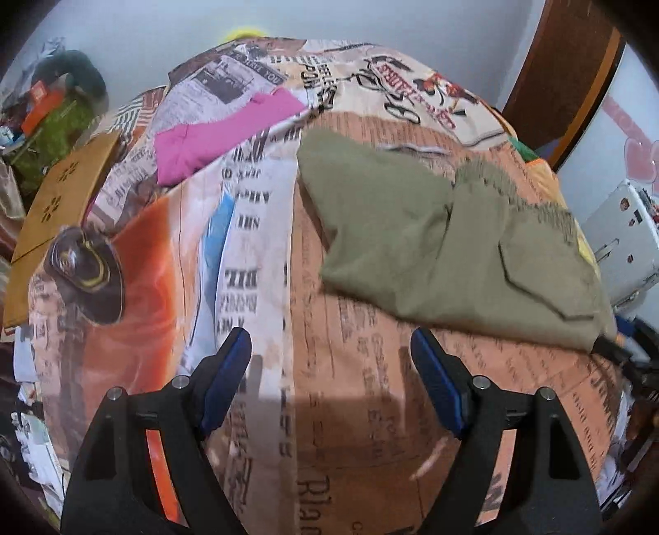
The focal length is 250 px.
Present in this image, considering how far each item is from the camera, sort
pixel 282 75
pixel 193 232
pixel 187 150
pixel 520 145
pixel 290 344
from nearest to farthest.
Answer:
pixel 290 344 → pixel 193 232 → pixel 187 150 → pixel 520 145 → pixel 282 75

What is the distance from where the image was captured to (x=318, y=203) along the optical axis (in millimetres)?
178

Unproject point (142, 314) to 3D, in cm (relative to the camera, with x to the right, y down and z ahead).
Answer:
(-18.4, 4.8, 19.3)

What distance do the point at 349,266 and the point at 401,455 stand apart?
108 mm

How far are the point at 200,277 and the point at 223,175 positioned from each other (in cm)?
13.4

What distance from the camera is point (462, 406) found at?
6.2 cm

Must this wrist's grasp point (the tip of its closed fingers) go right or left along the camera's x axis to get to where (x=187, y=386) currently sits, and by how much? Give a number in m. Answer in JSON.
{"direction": "left", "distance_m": 0.047}

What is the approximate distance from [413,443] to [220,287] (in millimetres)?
167

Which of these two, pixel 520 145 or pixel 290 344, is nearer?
pixel 290 344

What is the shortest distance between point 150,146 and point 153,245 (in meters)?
0.27

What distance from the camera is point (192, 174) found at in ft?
0.97

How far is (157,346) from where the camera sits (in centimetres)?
18.5

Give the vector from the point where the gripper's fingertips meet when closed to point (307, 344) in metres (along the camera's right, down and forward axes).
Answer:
(-0.013, 0.012, 0.013)

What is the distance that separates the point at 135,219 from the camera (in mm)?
198

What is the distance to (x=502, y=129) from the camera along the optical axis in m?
0.38

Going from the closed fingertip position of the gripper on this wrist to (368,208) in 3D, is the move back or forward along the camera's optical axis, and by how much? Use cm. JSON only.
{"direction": "forward", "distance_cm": 4.1}

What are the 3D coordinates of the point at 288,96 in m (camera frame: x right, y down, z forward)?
(-0.073, -0.288, 0.360)

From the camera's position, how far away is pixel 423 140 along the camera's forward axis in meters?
0.32

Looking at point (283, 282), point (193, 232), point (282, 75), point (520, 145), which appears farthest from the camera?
point (282, 75)

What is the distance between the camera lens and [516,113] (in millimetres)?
1441

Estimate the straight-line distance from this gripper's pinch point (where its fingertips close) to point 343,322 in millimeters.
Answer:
17

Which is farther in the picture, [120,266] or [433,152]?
[433,152]

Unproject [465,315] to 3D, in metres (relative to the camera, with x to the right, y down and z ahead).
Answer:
(0.077, 0.029, 0.128)

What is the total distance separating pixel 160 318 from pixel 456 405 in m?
0.25

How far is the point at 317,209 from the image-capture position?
177 mm

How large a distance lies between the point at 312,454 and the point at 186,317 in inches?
6.79

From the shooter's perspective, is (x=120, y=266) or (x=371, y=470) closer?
(x=371, y=470)
